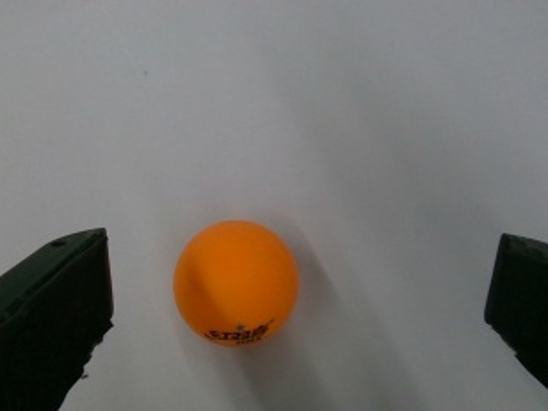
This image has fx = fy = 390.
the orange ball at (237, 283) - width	3.8 centimetres.
